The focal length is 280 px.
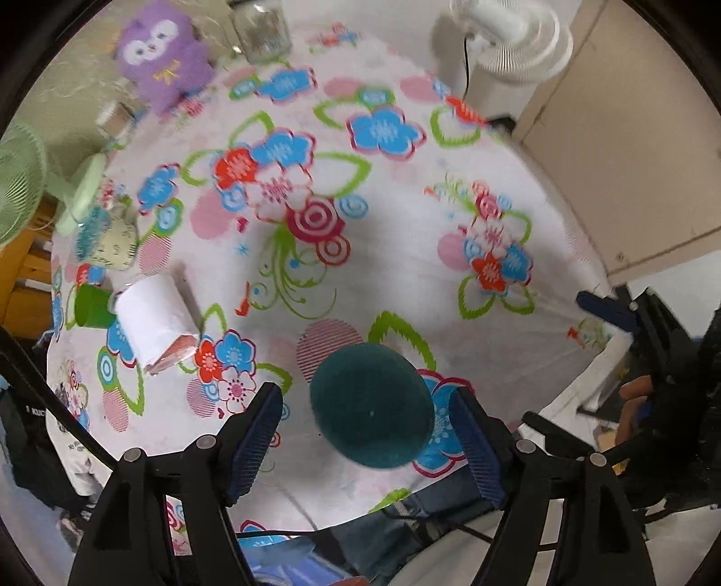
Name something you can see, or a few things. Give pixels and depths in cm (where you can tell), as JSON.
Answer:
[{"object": "green cup", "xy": [93, 307]}, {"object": "dark teal cup", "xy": [372, 406], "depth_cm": 11.2}, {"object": "flowered tablecloth", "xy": [406, 235], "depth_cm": 23.7}, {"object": "patterned mug", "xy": [113, 244]}, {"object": "white paper roll", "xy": [156, 322], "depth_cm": 17.8}]

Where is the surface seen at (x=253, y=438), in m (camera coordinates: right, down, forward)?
(-0.037, 0.042, 0.083)

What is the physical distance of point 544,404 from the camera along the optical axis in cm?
21.4

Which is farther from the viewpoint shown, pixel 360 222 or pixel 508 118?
pixel 508 118

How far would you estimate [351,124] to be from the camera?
255 millimetres

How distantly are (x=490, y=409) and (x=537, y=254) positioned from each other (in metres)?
0.156

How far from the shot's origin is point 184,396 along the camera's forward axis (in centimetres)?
22.6

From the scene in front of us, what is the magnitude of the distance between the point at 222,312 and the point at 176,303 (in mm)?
46

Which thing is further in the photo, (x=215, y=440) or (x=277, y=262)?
(x=277, y=262)

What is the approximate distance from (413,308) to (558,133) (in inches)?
50.06

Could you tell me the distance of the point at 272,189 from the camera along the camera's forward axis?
0.810ft

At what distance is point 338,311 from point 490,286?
0.137 m

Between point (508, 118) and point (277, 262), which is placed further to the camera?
point (508, 118)

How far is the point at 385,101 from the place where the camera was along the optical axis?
10.21 inches

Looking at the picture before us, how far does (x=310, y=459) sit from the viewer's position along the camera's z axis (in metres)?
0.216

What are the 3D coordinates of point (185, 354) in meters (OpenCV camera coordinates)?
(-0.166, 0.037, 0.219)

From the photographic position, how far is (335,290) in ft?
0.764

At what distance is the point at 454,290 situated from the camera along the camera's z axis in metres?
0.230
